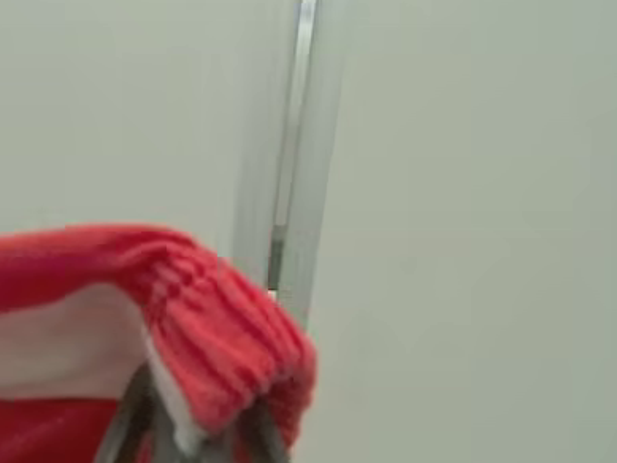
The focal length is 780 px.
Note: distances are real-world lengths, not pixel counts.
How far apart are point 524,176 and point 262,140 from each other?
0.202 meters

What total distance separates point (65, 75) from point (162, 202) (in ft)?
0.461

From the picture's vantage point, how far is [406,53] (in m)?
0.641

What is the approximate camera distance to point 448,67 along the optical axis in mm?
638

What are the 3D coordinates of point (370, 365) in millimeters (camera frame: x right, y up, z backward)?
(50, -110, -647)

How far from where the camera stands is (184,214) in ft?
2.173

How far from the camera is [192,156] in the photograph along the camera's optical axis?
66.5 centimetres

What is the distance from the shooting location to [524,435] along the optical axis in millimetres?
636

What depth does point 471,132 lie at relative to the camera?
63.7cm

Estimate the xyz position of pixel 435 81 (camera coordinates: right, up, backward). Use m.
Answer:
(0.094, 0.113, -0.639)

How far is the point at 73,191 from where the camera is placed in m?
0.671

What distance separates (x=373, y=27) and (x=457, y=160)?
12.2 centimetres

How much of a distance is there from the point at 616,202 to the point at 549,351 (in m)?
0.120

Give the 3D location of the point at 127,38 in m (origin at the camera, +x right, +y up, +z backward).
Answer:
(-0.153, 0.164, -0.666)

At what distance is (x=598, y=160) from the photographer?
625mm

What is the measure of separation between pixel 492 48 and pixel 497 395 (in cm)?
26.5

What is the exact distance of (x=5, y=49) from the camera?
0.673 m
